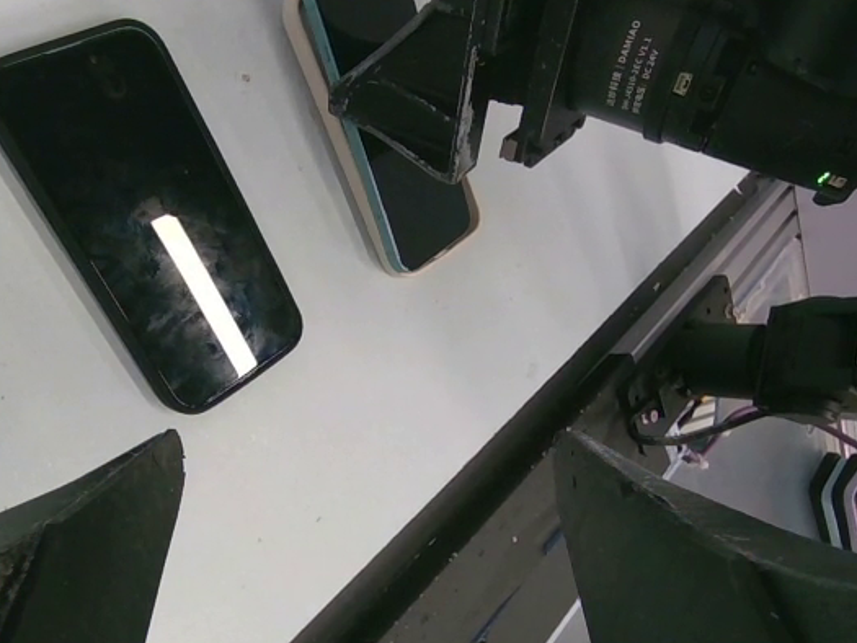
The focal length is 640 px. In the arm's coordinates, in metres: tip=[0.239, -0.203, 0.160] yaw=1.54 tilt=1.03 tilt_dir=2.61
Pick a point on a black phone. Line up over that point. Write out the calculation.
Black phone: at (93, 115)
Spot straight below the gripper: (148, 406)
Offset right in the image ≈ -0.023 m
Offset up in the image ≈ 0.113 m
Image right, in the arm's axes = (cos(yaw), sin(yaw)) = (cos(1.54), sin(1.54)) = (0.031, 1.000)
Image up, in the arm's axes = (-sin(yaw), cos(yaw)) = (-1.000, 0.031)
Move = offset right * image right + offset up * image up = -0.023 * (0.031, 1.000) + 0.113 * (-1.000, 0.031) = (-0.114, -0.019) m
Goal = tip + move = (0.239, -0.203) + (-0.114, -0.019) = (0.125, -0.222) m
Length of the move = sqrt((-0.114)^2 + (-0.019)^2) = 0.116 m
Lined up to begin with (within 0.02 m)? 0.116 >= 0.02, so no
